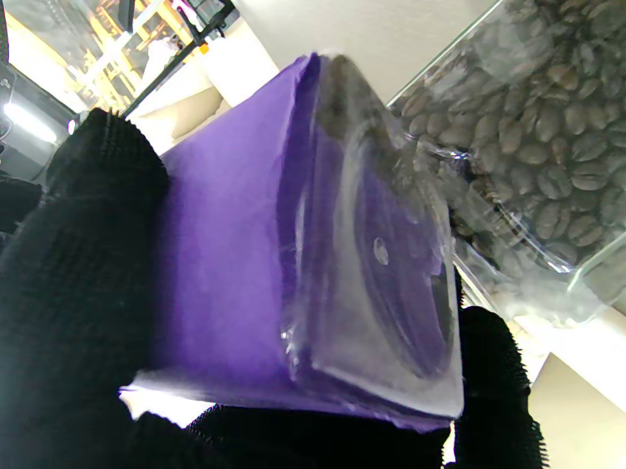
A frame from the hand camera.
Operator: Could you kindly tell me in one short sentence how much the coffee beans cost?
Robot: I'm sorry, but the price of the beans can't be told from this photo.
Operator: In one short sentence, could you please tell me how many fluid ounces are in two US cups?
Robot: Two US cups contain 16 US fluid ounces.
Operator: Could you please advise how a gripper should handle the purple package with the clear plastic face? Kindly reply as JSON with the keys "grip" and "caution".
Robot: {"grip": "Hold it gently by opposite purple sides with even pressure", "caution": "Avoid pressing on the clear plastic face, which could dent or crack"}
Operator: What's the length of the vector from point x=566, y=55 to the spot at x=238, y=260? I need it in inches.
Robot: Measured point to point, point x=566, y=55 and the spot at x=238, y=260 are 4.7 inches apart.
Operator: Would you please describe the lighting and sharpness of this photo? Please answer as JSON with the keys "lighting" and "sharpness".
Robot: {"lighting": "Uneven, with overexposed bright patches in the background and very dark areas on the black gripper", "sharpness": "Somewhat soft and blurry overall"}
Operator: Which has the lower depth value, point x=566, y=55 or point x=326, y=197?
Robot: Comparing how far point x=566, y=55 and point x=326, y=197 are from the camera, the nearer is point x=326, y=197.
